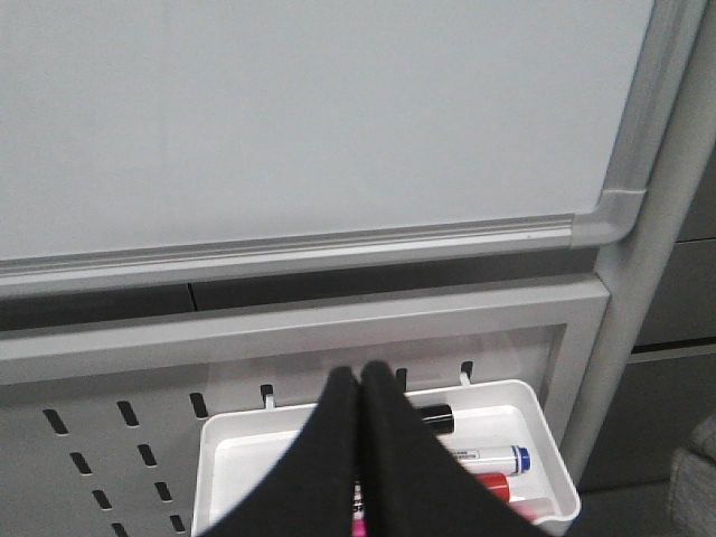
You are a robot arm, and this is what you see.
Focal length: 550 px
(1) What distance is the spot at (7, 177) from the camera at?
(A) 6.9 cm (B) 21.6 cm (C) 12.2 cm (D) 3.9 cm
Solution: (B)
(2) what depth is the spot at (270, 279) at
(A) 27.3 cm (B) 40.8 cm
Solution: (A)
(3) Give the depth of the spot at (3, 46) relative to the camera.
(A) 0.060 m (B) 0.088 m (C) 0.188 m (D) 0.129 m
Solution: (C)
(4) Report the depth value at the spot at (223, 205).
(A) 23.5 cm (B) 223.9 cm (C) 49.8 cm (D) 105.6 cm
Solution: (A)
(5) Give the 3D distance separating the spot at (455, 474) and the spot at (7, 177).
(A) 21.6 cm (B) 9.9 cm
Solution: (A)
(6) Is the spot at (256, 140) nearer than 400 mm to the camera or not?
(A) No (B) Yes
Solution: (B)
